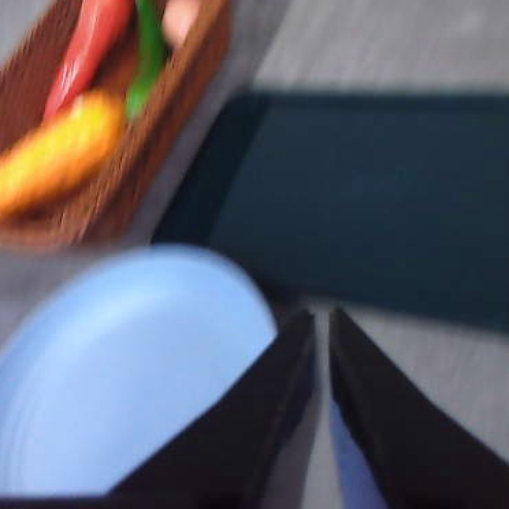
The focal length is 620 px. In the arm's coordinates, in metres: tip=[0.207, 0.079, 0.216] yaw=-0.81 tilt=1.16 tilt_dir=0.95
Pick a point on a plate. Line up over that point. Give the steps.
Plate: at (116, 366)
Where the gripper would land: below the picture
Error right in the picture ≈ -0.199 m
Error up in the picture ≈ 0.105 m
Picture right, in the arm's axes = (cos(yaw), sin(yaw)) = (cos(-0.81), sin(-0.81)) = (0.689, -0.724)
Picture up, in the arm's axes = (-sin(yaw), cos(yaw)) = (0.724, 0.689)
Move = error right * picture right + error up * picture up = -0.199 * (0.689, -0.724) + 0.105 * (0.724, 0.689) = (-0.061, 0.216) m
Target = tip + move = (0.207, 0.079) + (-0.061, 0.216) = (0.146, 0.295) m
Distance to move = sqrt((-0.061)^2 + 0.216^2) = 0.224 m
Lined up before the move (within 0.02 m)? 0.224 >= 0.02, so no
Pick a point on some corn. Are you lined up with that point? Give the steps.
Corn: at (47, 162)
Where the gripper would land: below the picture
Error right in the picture ≈ -0.264 m
Error up in the picture ≈ 0.252 m
Picture right, in the arm's axes = (cos(yaw), sin(yaw)) = (cos(-0.81), sin(-0.81)) = (0.689, -0.724)
Picture up, in the arm's axes = (-sin(yaw), cos(yaw)) = (0.724, 0.689)
Move = error right * picture right + error up * picture up = -0.264 * (0.689, -0.724) + 0.252 * (0.724, 0.689) = (0.001, 0.365) m
Target = tip + move = (0.207, 0.079) + (0.001, 0.365) = (0.208, 0.444) m
Distance to move = sqrt(0.001^2 + 0.365^2) = 0.365 m
Lined up (within 0.02 m)? 0.365 >= 0.02, so no
